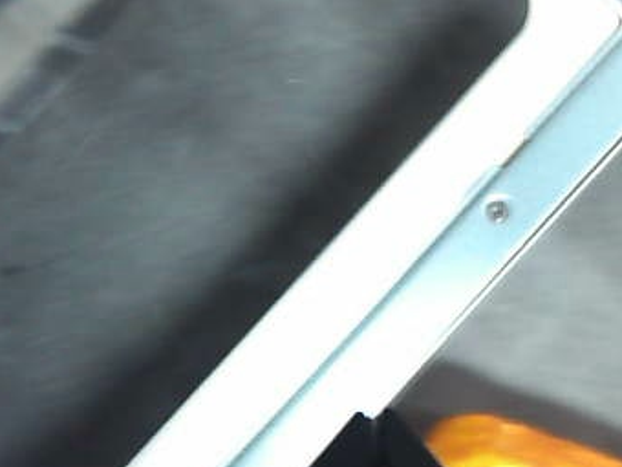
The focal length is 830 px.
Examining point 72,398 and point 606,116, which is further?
point 72,398

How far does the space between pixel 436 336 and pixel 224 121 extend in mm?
97

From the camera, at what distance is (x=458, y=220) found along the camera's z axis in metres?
0.225

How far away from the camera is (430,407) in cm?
27.4

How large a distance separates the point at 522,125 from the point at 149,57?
0.117 meters

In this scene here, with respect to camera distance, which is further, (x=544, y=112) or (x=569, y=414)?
(x=569, y=414)

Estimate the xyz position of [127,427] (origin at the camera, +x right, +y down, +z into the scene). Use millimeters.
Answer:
(-58, 62, 270)

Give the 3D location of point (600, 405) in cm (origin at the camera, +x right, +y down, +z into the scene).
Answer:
(9.8, 5.8, 27.5)

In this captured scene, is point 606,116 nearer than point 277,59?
Yes

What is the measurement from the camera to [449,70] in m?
0.266

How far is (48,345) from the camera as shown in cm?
26.7

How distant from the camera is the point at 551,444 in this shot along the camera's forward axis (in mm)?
246

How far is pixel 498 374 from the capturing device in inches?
10.77

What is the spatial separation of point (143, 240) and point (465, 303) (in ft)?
0.344

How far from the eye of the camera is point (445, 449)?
0.239 metres

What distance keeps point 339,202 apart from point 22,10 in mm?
112

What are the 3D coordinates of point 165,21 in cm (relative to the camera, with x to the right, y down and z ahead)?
(-4.5, -6.6, 26.2)

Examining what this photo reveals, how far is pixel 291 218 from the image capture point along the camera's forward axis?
0.267 meters

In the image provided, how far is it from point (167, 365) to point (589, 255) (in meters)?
0.143

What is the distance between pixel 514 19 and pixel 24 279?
0.176m

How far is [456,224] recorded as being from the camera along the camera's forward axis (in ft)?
0.738
